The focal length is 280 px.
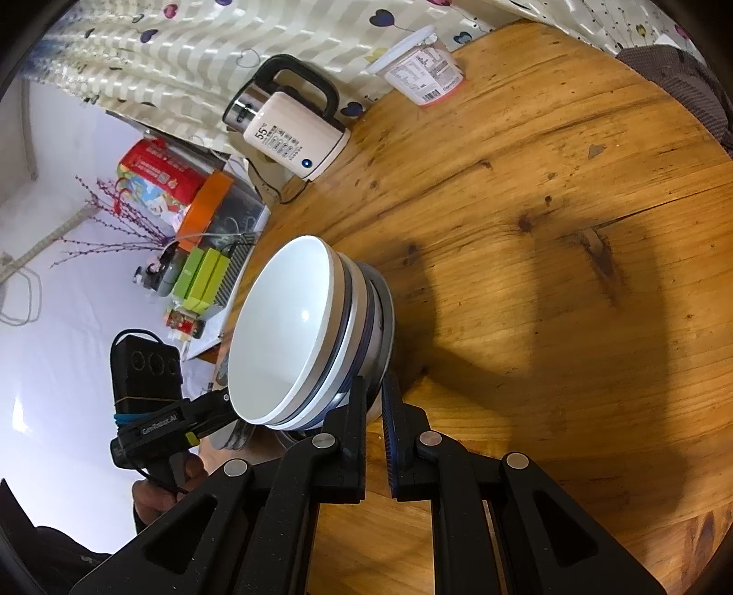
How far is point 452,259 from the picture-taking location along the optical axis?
0.577 ft

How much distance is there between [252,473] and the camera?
0.065 metres

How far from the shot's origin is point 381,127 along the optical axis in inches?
14.97

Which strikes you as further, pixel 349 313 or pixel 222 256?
pixel 222 256

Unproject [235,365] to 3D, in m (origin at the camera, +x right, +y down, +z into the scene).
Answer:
(-0.088, 0.037, 0.172)

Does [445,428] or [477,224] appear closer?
[445,428]

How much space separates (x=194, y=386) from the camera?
3.712ft

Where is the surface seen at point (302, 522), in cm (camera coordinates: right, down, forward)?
(-1.4, 4.6, 4.7)

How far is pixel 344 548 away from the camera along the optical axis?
138mm

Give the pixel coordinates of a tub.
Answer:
(423, 68)

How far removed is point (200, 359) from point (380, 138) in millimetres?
1260

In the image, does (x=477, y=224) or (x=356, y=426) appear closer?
(x=356, y=426)

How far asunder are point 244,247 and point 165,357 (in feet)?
1.803

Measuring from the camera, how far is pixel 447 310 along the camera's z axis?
16.4 cm

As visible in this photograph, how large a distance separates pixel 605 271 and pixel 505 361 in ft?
0.225

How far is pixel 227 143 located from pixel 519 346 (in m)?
0.729

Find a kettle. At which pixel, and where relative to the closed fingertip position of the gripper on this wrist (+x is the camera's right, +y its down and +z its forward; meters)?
[288, 133], offset (-0.143, -0.361, 0.298)

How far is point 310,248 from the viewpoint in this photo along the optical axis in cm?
15.9

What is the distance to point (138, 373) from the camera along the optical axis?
0.186m
